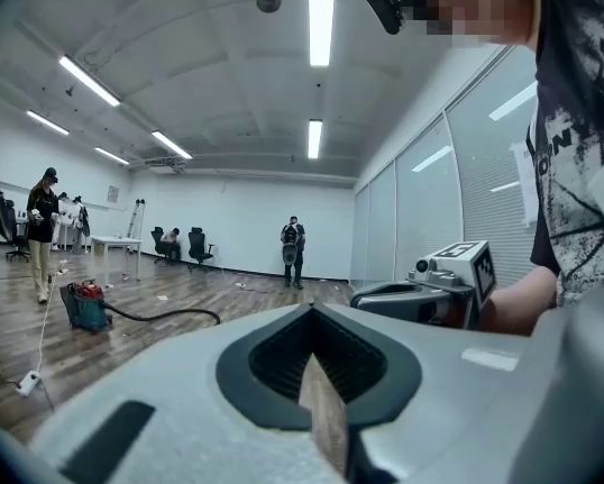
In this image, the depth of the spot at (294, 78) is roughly 207 cm.
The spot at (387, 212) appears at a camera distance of 240 cm.
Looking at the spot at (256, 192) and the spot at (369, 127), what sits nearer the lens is the spot at (369, 127).
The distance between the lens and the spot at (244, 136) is 383 cm.
